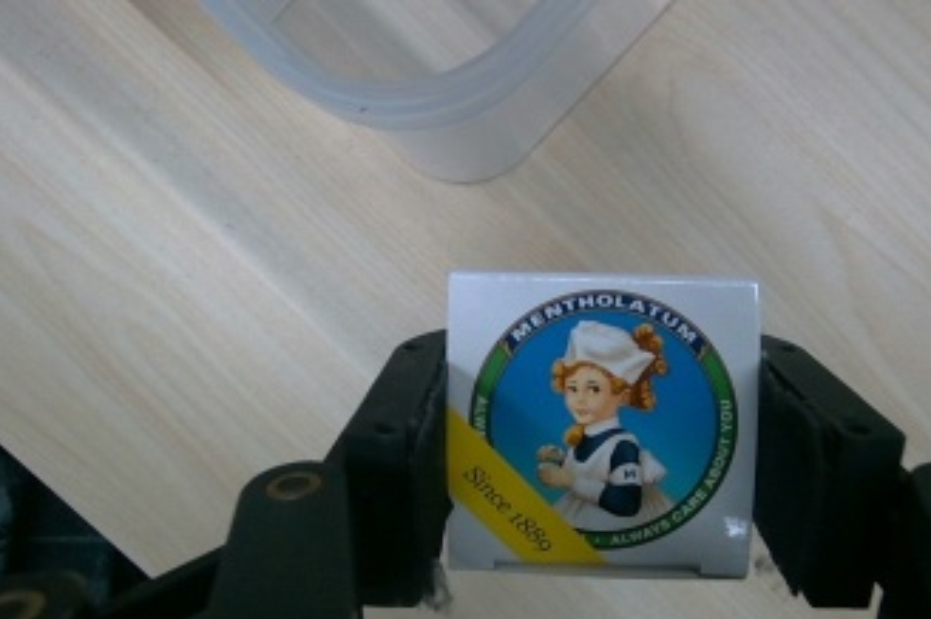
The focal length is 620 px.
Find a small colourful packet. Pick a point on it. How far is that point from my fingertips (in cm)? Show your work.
Where the fingertips would meet: at (590, 376), depth ≈ 11.2 cm
Small colourful packet: at (603, 381), depth ≈ 8.8 cm
Forward = object depth - fingertip depth = 8.8 - 11.2 = -2.4 cm
Right of the fingertips ≈ 0.0 cm
Down from the fingertips ≈ -0.1 cm
Straight-line distance = sqrt(forward^2 + right^2 + down^2) = sqrt((-2.4)^2 + 0.0^2 + (-0.1)^2) = 2.4 cm
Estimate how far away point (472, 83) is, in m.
0.11
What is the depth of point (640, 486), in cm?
8.8
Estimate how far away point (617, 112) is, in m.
0.21
